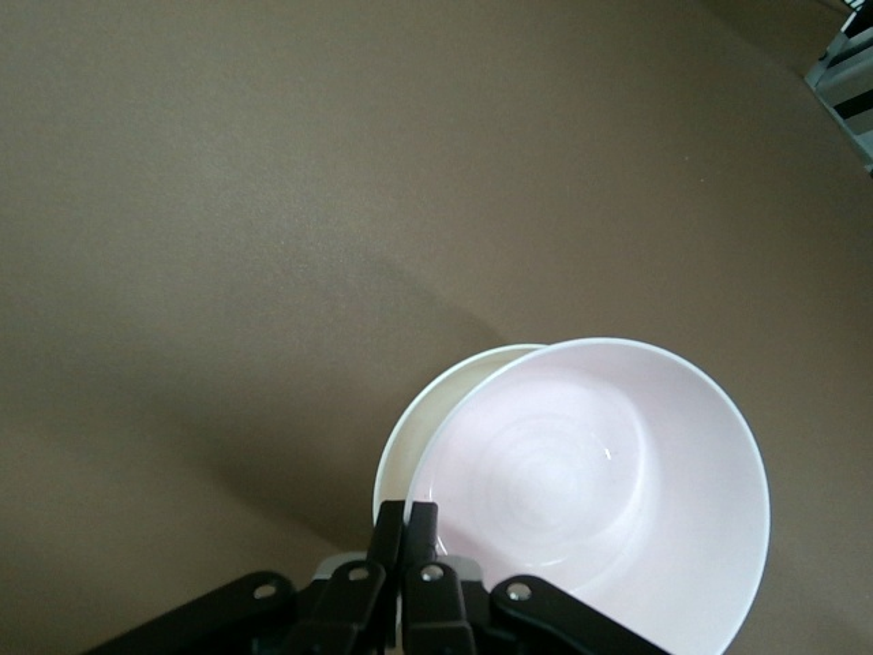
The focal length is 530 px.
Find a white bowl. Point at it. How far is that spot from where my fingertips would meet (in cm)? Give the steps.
Where the fingertips would meet: pixel (407, 533), depth ~ 16.4 cm
White bowl: pixel (598, 470), depth ~ 20.1 cm
Ahead = object depth - fingertip depth = 20.1 - 16.4 = 3.7 cm
Right of the fingertips ~ 7.0 cm
Down from the fingertips ~ -1.0 cm
Distance = sqrt(ahead**2 + right**2 + down**2) = sqrt(3.7**2 + 7.0**2 + (-1.0)**2) = 8.0 cm
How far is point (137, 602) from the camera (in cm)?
21.1
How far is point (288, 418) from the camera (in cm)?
22.5
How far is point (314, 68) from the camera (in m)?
0.23
